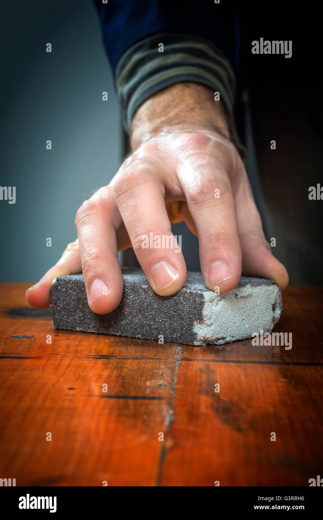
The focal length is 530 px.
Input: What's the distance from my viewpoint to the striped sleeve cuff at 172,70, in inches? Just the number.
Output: 13.7
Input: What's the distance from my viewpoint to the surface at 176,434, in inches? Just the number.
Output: 6.9
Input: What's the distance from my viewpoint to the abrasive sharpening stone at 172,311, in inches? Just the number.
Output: 9.8
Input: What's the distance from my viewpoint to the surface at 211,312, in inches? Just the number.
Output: 9.6
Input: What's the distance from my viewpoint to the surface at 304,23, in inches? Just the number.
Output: 16.3
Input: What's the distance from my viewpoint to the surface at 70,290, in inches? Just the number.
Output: 10.7
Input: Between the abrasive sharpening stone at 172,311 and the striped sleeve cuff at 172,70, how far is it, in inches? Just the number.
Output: 7.1
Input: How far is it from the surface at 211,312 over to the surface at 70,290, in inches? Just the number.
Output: 3.0
